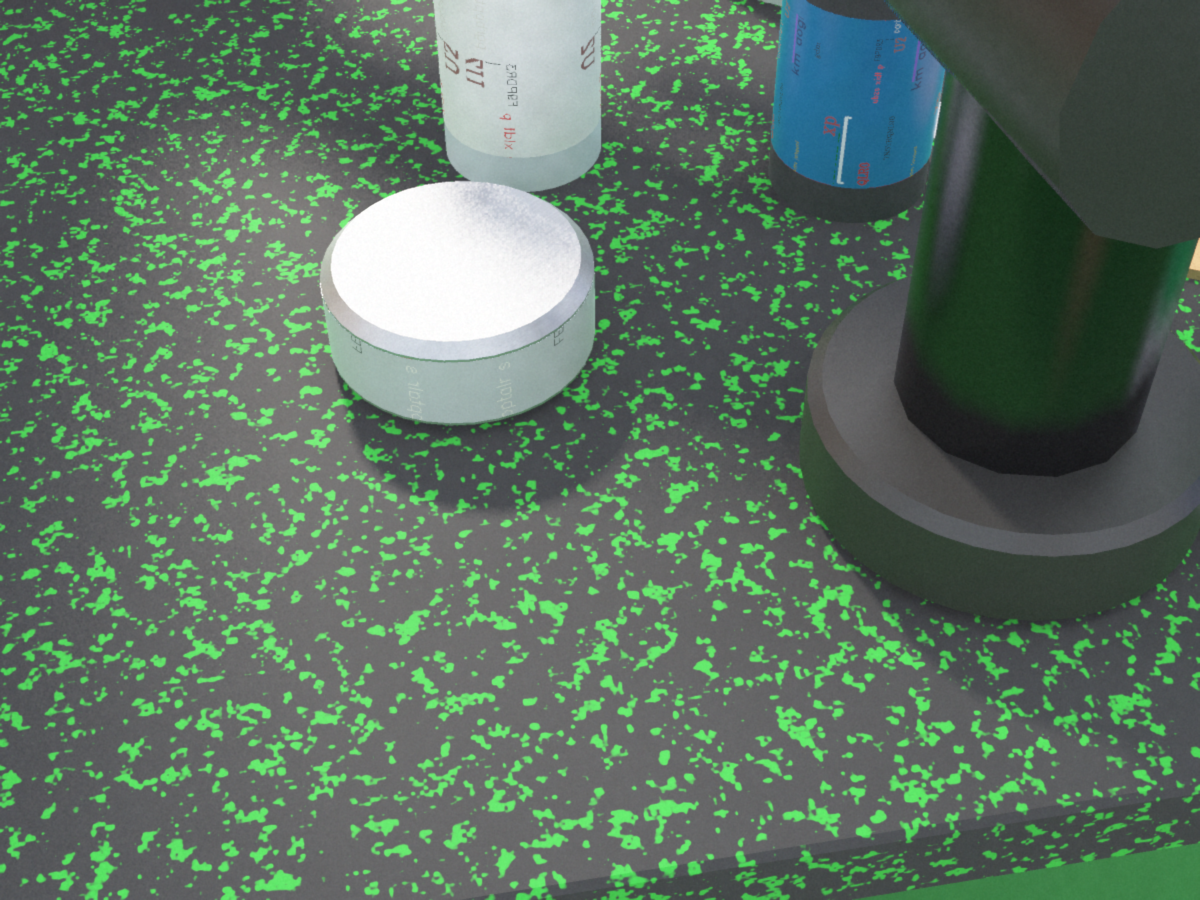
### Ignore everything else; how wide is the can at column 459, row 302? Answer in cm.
8.2 centimetres

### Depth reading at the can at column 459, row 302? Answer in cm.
50.1 centimetres

